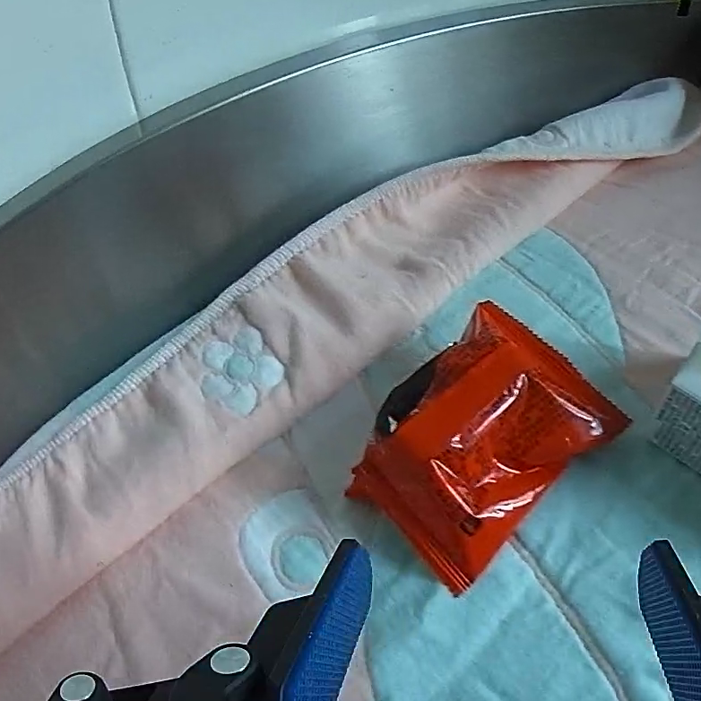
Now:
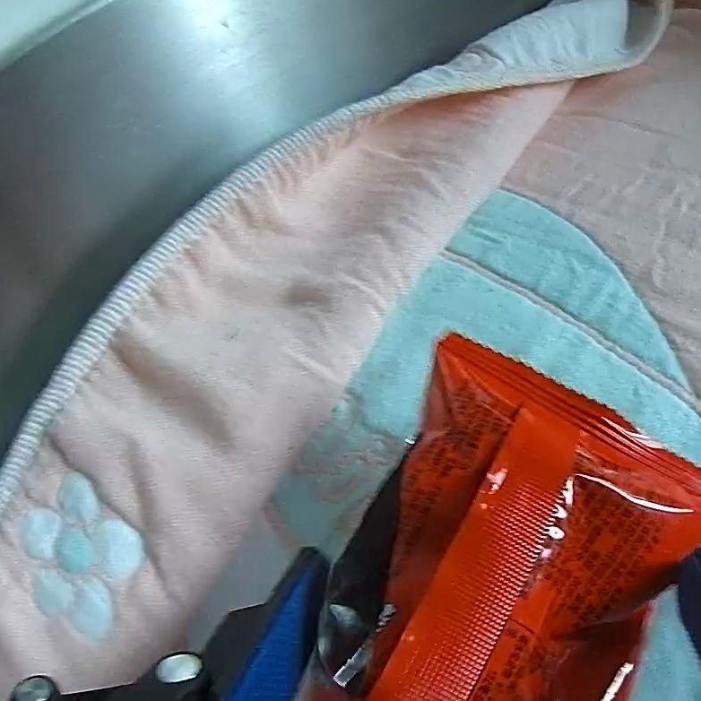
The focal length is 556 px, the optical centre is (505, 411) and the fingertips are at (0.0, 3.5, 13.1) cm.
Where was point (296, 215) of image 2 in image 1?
[413, 217]
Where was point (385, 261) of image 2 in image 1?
[460, 256]
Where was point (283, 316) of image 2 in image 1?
[394, 274]
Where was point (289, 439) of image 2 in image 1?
[384, 339]
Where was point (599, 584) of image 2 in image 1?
[526, 434]
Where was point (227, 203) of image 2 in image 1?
[374, 200]
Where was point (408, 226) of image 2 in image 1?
[479, 239]
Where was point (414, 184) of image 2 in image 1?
[489, 213]
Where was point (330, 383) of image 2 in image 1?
[413, 315]
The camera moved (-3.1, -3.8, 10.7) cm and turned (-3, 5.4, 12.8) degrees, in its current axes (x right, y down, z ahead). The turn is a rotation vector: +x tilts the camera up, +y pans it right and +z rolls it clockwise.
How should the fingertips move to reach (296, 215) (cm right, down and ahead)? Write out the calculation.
Match in image 1: (413, 217)
Lens distortion: too large to triangulate
Depth ~ 16.8 cm
Right of the camera ~ -7.0 cm
Down from the camera ~ -6.6 cm
From the fingertips = (right, down, depth) - fingertips = (-7.0, -6.6, 16.8) - (0.0, 3.5, 13.1) = (-7.0, -10.1, 3.7) cm
Between the fingers? no
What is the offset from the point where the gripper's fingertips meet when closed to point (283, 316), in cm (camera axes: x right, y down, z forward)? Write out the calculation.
Match in image 1: (394, 274)
Lens distortion: large, but it has little effect on this depth
Without the rotation = (394, 274) rotated by (3, -5.4, -12.8) degrees = (304, 274)
Parallax in y = 274 - 316 = -42 px
Pixels from centre = 274 - 411 = -137 px
Depth = (focal length * move down - pixels from centre * move ahead) / parallax = (556 * (-3.8) - (-137) * 10.7) / (-42) = (-2112.8 - (-1465.9)) / (-42) = -646.9 / (-42) = 15.4 cm
Right of the camera ~ -6.6 cm
Down from the camera ~ -2.8 cm
From the fingertips = (right, down, depth) - fingertips = (-6.6, -2.8, 15.4) - (0.0, 3.5, 13.1) = (-6.6, -6.3, 2.3) cm
Between the fingers? no
